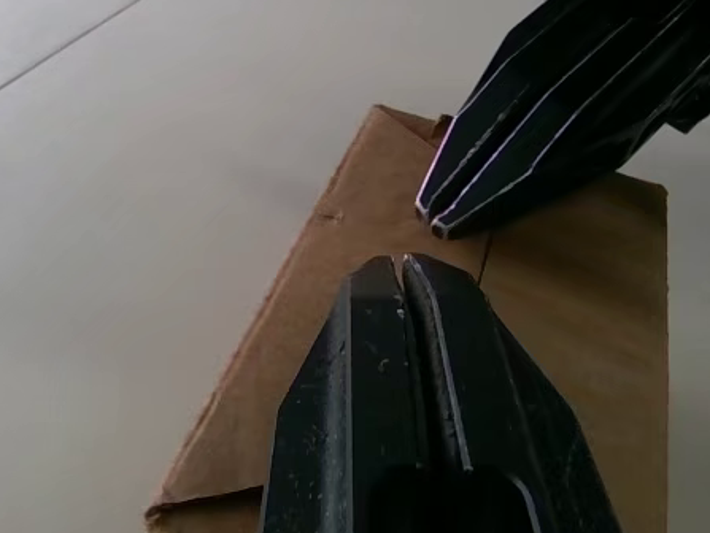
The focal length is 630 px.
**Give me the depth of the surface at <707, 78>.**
5.1 in

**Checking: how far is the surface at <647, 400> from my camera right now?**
4.2 in

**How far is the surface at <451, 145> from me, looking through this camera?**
4.6 in

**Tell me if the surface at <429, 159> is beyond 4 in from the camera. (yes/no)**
yes

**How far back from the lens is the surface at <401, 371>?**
2.7 in

